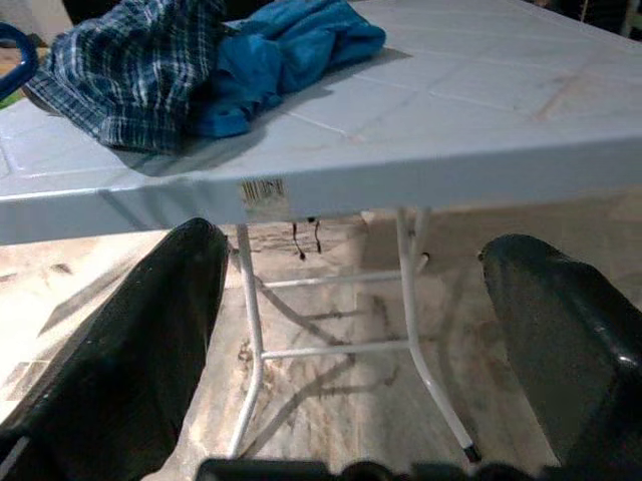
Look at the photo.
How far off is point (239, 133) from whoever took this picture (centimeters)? Approximately 34.8 cm
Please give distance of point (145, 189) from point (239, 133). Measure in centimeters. Approximately 9.5 cm
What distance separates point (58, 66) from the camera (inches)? Approximately 11.7 in
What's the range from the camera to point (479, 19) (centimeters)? Approximately 58.5 cm
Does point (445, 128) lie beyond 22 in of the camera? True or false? False
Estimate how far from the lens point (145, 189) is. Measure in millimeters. Approximately 297 mm
